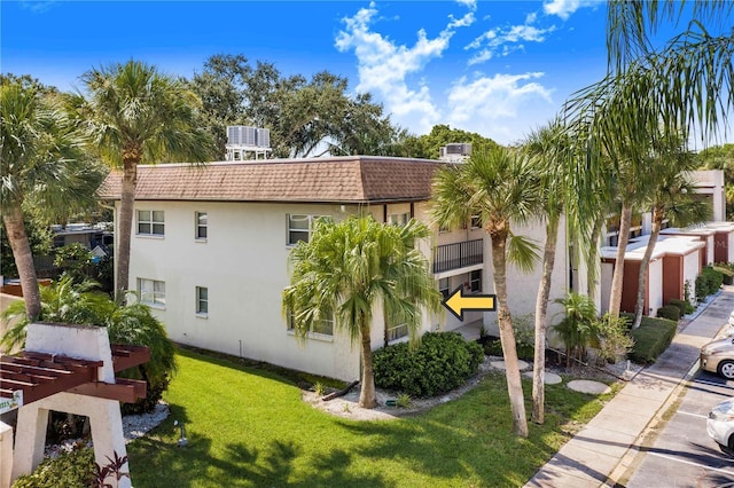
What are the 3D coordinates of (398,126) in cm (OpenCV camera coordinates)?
(278, -1037, 4662)

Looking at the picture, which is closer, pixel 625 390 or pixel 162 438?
pixel 162 438

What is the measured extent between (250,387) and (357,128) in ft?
105

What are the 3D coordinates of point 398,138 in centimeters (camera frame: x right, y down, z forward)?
(275, -926, 4612)

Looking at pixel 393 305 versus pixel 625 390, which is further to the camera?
pixel 625 390

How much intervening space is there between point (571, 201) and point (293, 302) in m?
8.23

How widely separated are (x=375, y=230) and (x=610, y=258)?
14163 mm

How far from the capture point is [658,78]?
5.96 m

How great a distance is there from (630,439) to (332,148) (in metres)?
36.1

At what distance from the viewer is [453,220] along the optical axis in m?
11.9

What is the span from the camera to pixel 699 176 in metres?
42.4

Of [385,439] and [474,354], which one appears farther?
[474,354]

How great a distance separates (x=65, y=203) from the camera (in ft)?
36.5

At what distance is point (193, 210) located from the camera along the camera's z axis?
64.5 feet

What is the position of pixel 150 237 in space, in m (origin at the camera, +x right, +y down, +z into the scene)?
(-8.58, -0.25, 20.98)

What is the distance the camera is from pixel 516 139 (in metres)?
12.4

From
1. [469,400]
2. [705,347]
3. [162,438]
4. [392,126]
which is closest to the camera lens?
[162,438]

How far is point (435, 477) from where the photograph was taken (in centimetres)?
1018

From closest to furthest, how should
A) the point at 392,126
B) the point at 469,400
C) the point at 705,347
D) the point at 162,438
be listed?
the point at 162,438 < the point at 469,400 < the point at 705,347 < the point at 392,126

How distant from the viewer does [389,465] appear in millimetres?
10602

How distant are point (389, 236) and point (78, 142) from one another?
7.13 meters

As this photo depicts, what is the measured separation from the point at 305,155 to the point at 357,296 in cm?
3548

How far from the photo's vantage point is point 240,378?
16.1 metres
